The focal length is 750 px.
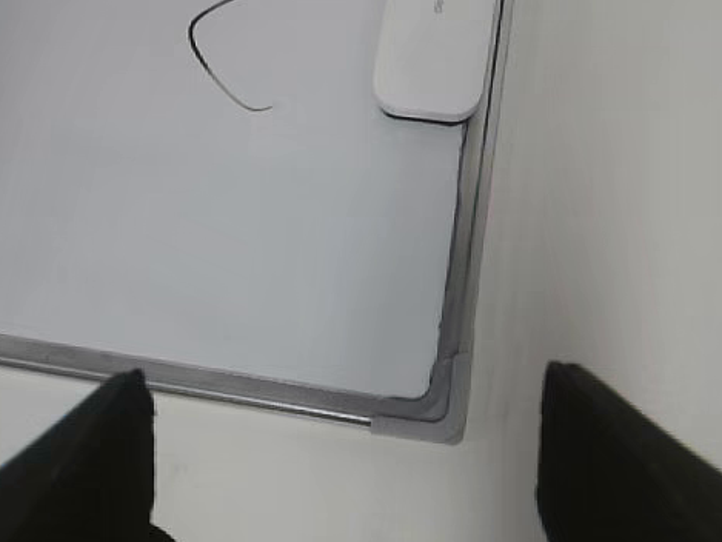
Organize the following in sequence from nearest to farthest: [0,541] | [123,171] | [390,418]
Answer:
1. [0,541]
2. [390,418]
3. [123,171]

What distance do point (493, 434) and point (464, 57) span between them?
8.01 inches

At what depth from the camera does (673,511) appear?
80 mm

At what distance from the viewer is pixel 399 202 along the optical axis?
0.424m

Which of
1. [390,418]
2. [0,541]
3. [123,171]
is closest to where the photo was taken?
[0,541]

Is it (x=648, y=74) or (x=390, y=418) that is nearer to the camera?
(x=390, y=418)

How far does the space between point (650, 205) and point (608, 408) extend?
35.0 centimetres

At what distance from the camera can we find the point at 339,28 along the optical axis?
1.491 feet

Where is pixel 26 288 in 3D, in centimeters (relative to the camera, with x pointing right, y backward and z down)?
(-18.7, -42.3, 1.0)

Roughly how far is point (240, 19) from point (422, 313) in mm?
213

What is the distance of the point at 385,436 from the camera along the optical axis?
1.309 ft

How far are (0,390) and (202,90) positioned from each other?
8.05 inches

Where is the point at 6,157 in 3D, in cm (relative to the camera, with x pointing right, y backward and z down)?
(-20.9, -44.5, -6.7)

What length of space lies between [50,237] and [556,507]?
1.253ft

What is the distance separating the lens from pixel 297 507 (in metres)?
0.392

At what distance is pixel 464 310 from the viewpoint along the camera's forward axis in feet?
1.324

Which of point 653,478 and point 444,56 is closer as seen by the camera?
point 653,478

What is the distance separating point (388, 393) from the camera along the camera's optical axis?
0.396m

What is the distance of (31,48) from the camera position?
46.3 centimetres

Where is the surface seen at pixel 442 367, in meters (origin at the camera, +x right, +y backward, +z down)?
(0.042, -0.394, 0.050)

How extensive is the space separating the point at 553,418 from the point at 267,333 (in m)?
0.305

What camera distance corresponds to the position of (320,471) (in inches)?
15.59
